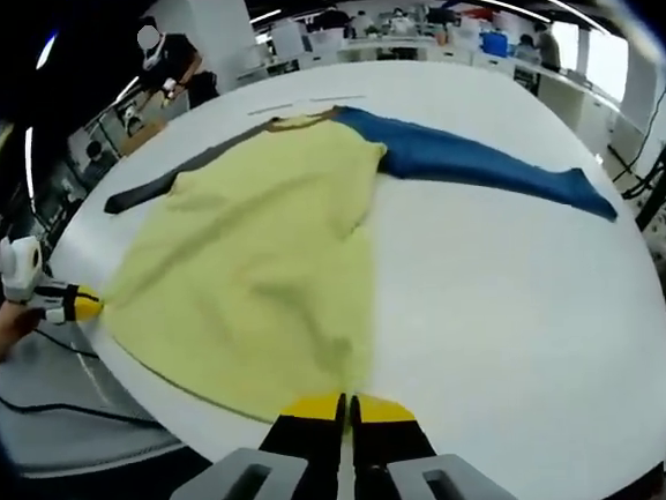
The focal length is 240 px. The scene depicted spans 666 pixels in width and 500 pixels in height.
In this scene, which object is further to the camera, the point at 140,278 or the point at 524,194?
the point at 140,278

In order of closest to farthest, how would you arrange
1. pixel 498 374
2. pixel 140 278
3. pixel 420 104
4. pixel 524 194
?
pixel 498 374
pixel 524 194
pixel 140 278
pixel 420 104

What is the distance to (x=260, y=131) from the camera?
1.286 ft

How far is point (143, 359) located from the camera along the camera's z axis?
0.509ft

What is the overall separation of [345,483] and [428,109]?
18.47 inches

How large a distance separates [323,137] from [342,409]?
0.31 meters

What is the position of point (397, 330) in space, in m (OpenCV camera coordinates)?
(0.038, 0.047, 0.135)

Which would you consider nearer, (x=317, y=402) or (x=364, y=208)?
(x=317, y=402)

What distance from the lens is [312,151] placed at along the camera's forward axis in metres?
0.28

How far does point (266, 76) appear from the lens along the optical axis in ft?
7.59

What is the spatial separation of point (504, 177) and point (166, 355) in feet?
1.15

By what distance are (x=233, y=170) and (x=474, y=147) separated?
309mm

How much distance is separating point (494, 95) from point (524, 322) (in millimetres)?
562

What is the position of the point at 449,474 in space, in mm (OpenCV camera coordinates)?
(31, 59, 39)

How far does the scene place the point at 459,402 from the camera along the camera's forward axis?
100mm

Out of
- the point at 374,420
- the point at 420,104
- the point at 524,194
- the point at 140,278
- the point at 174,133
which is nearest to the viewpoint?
the point at 374,420

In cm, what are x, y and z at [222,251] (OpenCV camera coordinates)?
(-10.2, -0.1, 21.0)

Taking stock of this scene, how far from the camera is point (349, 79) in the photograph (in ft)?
1.88

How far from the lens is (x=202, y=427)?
0.374 feet

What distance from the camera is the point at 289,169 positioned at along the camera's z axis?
271mm

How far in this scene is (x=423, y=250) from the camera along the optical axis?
0.17m

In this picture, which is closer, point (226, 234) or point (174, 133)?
point (226, 234)

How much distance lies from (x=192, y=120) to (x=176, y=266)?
0.91 meters
